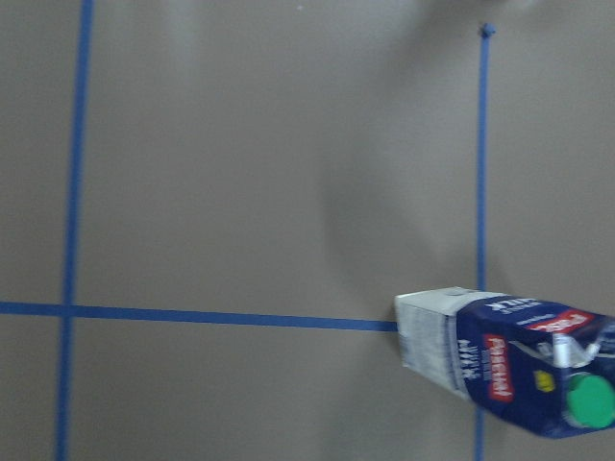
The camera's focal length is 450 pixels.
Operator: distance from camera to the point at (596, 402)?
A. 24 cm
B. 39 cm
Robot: A
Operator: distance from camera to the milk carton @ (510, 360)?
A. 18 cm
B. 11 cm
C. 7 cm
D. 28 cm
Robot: D
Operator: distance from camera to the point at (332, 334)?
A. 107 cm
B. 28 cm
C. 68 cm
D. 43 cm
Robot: D
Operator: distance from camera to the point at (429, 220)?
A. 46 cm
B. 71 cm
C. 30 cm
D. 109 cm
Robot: A
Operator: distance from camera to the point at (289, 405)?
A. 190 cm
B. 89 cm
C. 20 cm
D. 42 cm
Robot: D
